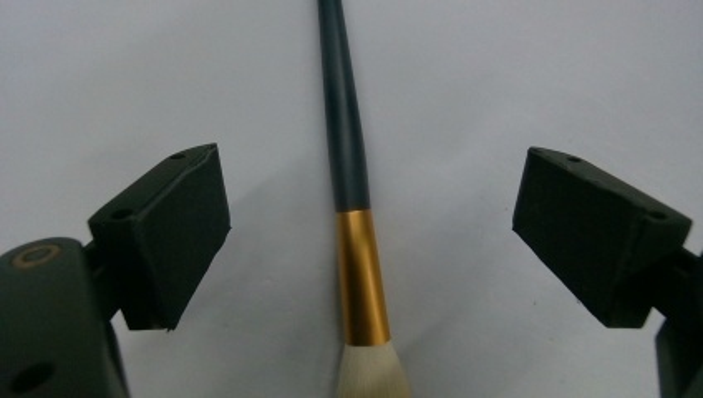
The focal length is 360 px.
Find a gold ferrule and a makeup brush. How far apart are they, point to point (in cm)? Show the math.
Gold ferrule: pixel (367, 330), depth ≈ 12.1 cm
Makeup brush: pixel (372, 375), depth ≈ 12.1 cm
Offset in the image plane ≈ 1.5 cm
Depth offset = 12.1 − 12.1 = 0.0 cm
Straight-line distance = √(offset in the image plane² + depth offset²) = √(1.5² + 0.0²) = 1.5 cm
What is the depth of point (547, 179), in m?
0.085
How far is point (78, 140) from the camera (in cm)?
12.5
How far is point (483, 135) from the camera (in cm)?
13.8
